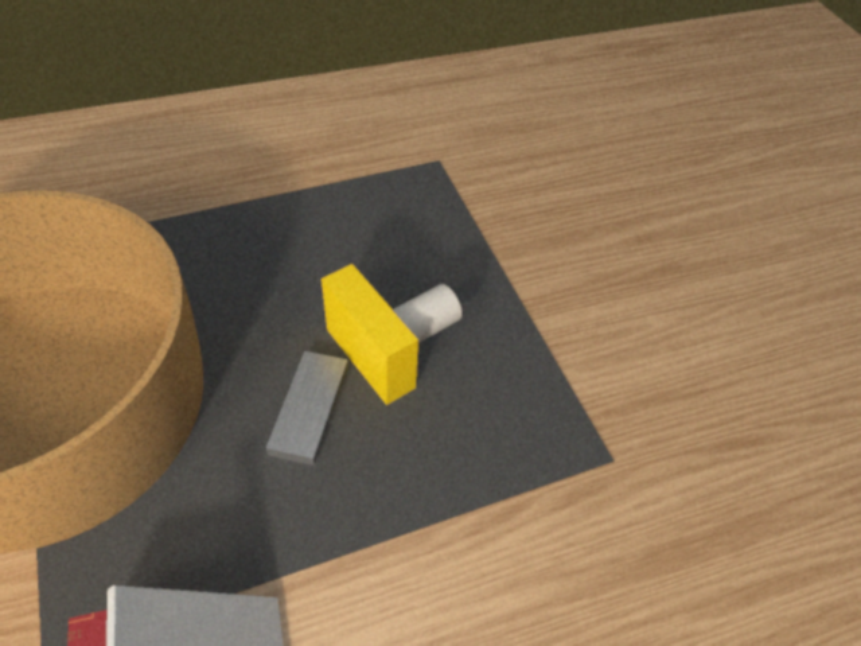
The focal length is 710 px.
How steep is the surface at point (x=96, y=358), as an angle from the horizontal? 0°.
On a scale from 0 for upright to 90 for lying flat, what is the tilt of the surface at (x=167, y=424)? 4°.
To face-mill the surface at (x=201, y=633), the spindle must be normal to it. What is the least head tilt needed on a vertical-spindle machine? 46°.
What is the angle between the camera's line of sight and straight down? 38°.
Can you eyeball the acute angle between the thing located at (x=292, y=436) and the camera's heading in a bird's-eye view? 9°.
